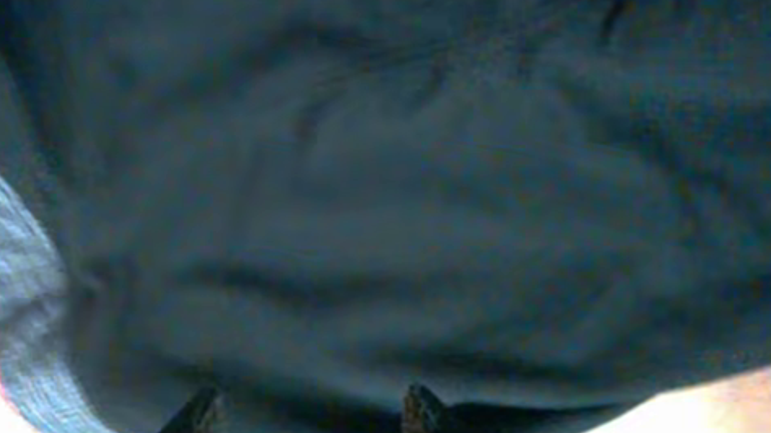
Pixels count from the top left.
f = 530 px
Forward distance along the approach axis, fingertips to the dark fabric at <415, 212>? Approx. 118 mm.
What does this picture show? It is a blurry close-up of a dark, wrinkled piece of fabric that fills most of the view.
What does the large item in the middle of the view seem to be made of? It seems to be made of soft cloth.
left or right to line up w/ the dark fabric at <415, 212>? Right.
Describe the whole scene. A dark, creased cloth covers nearly the whole view, and the image is blurry. A lighter blue-grey, textured material shows along the left edge, and a pale, bright surface shows at the lower right. Two small dark shapes, probably the gripper's tips, poke in at the bottom edge.
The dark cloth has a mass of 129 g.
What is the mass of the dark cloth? 129 g
